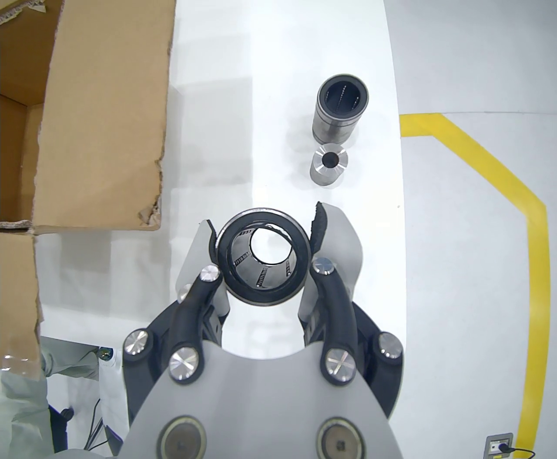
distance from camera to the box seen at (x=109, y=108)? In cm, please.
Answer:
Around 13.4 centimeters.
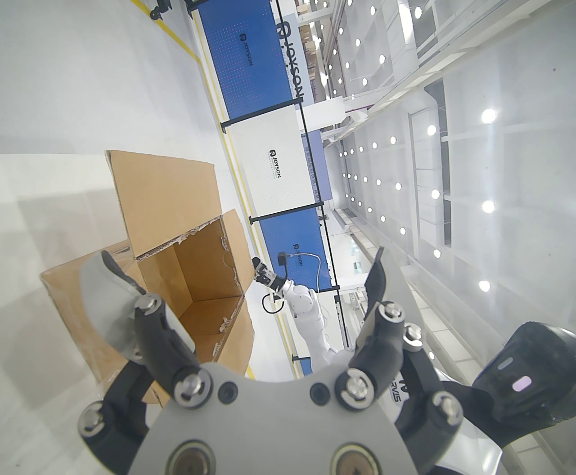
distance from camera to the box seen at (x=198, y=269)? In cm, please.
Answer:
Around 57.1 centimeters.
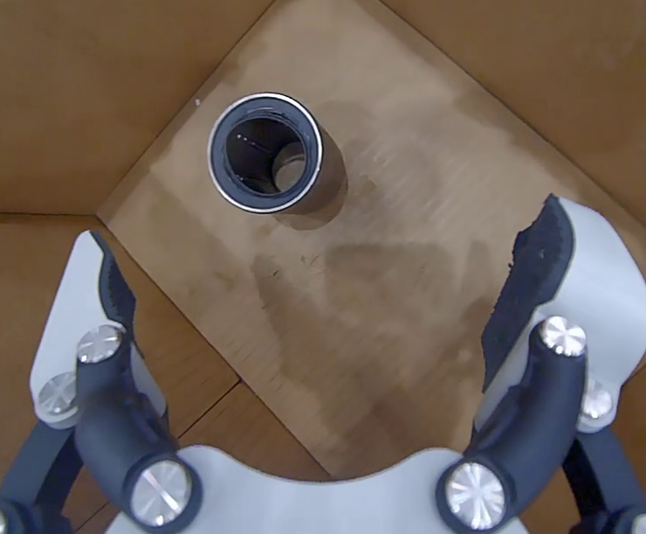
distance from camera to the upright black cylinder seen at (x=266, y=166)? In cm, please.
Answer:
Around 22.2 centimeters.
